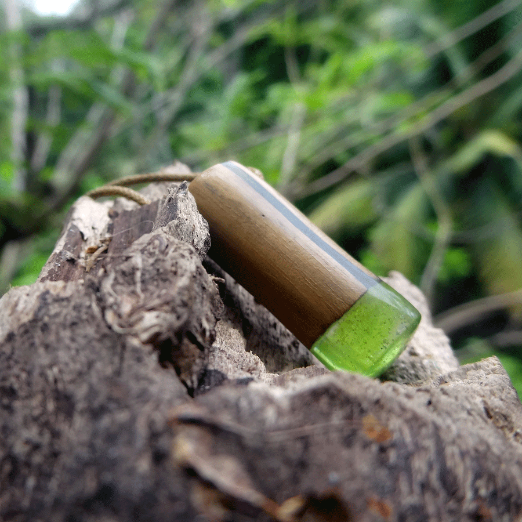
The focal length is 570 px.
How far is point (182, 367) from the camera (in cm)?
6.7
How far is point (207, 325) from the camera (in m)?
0.068
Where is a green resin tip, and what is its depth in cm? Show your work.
Position in the image: (368, 333)
Endpoints: (324, 365), (410, 303)
Apparent span = sqrt((410 - 324)**2 + (365 - 303)**2) = 106 px
Actual span ~ 1.5 cm
Distance = focal length * actual span / apparent span = 570 * 1.5 / 106 = 8.1 cm
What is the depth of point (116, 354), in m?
0.063
